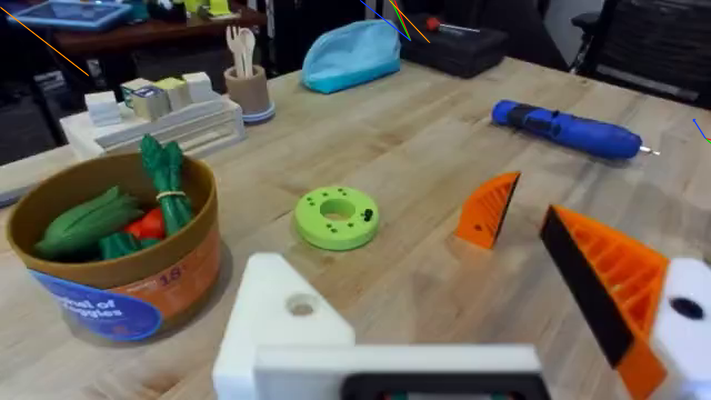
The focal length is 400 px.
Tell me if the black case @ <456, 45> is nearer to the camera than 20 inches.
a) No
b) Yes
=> a
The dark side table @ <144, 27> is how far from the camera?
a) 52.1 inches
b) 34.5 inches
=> a
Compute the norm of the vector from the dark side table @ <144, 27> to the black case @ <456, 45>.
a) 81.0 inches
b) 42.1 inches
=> b
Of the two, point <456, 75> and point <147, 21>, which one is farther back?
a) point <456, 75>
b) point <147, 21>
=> b
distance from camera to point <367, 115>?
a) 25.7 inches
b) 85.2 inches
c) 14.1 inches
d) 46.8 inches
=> a
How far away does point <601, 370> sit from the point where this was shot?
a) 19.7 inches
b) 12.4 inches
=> b
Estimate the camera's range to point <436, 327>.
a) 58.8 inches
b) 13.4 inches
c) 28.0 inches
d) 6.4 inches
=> b
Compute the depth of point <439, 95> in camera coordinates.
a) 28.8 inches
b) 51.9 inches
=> a
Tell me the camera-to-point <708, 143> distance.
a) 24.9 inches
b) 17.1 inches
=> a
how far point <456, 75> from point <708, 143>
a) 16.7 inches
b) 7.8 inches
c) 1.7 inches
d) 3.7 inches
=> a
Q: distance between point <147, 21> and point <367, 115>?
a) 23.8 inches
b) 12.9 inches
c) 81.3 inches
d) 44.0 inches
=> d
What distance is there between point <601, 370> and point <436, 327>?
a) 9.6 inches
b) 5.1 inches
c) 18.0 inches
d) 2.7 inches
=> b
